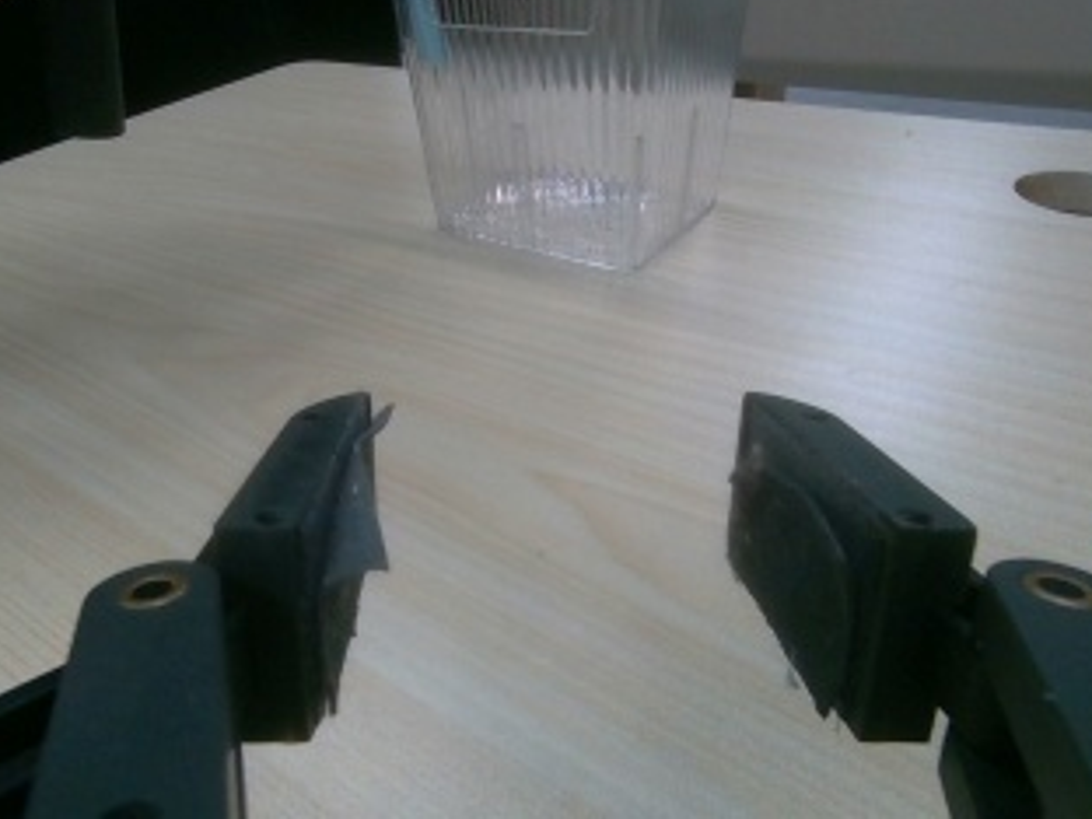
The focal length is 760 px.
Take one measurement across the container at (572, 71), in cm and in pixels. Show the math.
Actual size: about 12.1 cm
Edges: (421, 124), (726, 124)
Size in the image = 726 - 421 = 305 px
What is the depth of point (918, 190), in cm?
32.6
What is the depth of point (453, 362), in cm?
25.2
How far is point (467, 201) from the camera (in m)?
0.314
